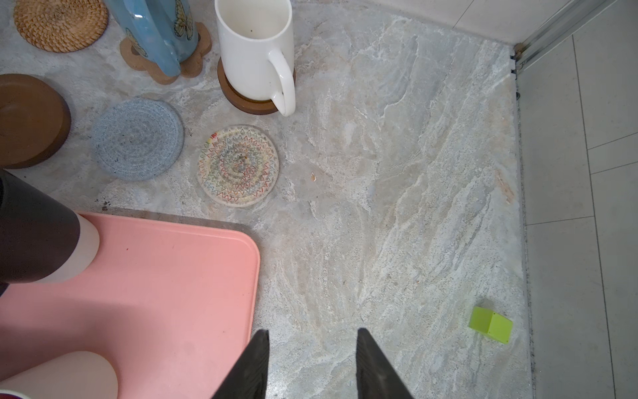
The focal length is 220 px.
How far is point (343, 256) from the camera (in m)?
0.31
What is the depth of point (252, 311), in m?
0.27
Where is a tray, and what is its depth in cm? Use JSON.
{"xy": [156, 308], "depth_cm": 26.2}
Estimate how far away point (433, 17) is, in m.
0.42
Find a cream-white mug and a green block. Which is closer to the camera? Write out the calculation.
Cream-white mug: at (249, 67), depth ≈ 26.0 cm
Green block: at (488, 322), depth ≈ 29.1 cm
Depths: 26.0 < 29.1
Closer: cream-white mug
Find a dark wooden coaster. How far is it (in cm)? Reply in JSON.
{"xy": [256, 107], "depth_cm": 31.2}
